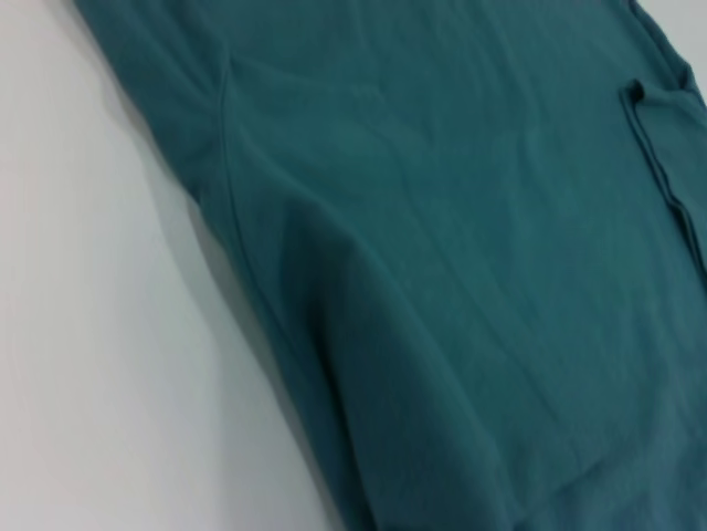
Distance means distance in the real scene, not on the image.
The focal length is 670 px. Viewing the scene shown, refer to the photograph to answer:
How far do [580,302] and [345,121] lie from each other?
136mm

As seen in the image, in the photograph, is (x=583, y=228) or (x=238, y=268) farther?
(x=583, y=228)

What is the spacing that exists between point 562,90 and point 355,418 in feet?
0.967

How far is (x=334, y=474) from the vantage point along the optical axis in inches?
8.36

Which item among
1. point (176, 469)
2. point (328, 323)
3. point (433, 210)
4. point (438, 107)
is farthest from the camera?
point (438, 107)

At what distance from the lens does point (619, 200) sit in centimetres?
38.5

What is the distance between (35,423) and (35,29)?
0.142 m

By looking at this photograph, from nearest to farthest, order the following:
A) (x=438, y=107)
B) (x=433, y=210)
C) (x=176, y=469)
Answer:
(x=176, y=469) → (x=433, y=210) → (x=438, y=107)

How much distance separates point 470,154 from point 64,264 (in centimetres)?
20.1

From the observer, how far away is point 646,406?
0.977ft

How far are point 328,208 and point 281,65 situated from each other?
0.087 m

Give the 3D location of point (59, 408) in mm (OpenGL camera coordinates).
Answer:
(-76, -36, -179)

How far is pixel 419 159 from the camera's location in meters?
0.304

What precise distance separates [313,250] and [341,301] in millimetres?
21

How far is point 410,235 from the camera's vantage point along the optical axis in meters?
0.274

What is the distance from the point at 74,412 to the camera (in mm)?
180

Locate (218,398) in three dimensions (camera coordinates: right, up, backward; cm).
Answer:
(-3.9, -3.9, -20.3)

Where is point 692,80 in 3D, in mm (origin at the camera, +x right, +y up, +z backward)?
(260, 143, -512)

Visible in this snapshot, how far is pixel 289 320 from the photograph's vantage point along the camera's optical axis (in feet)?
0.732

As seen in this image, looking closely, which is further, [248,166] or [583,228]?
[583,228]

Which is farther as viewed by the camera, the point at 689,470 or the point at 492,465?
the point at 689,470

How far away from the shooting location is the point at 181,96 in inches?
9.56

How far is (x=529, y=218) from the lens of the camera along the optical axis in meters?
0.328
